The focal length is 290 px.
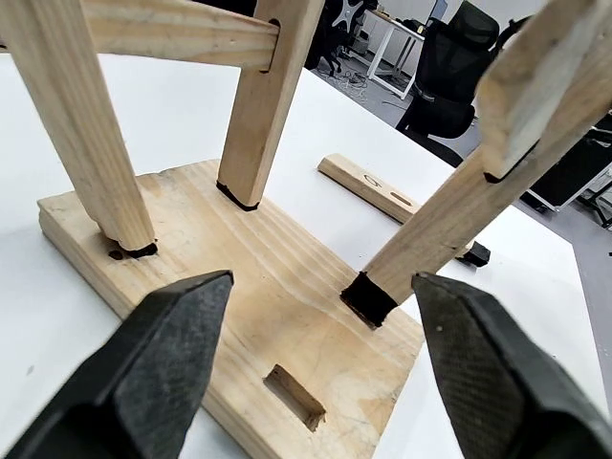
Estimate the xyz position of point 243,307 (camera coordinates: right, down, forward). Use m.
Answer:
(-0.043, 0.034, 0.175)

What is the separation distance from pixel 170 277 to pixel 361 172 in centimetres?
28.9

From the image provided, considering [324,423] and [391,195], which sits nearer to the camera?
[324,423]

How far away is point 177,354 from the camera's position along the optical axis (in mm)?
65

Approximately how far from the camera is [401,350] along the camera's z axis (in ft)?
0.654

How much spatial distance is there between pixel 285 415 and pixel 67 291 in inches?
5.67

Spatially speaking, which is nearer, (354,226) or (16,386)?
(16,386)

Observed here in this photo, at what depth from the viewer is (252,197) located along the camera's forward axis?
23.5 cm

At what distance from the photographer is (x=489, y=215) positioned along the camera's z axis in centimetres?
15.9

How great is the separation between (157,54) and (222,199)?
12.0cm

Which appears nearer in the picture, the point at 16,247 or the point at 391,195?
the point at 16,247

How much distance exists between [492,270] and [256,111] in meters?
0.335

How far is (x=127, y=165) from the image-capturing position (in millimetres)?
132

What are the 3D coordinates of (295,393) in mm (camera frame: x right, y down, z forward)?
(-11, 76, 155)

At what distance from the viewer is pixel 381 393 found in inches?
6.66

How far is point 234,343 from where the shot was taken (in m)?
0.156

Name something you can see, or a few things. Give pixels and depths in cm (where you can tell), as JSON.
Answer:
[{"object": "slotted seat board", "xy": [239, 278]}, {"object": "loose wooden bar", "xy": [368, 186], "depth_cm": 36.2}, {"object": "tabletop", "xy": [37, 315]}]

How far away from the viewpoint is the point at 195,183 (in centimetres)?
23.6
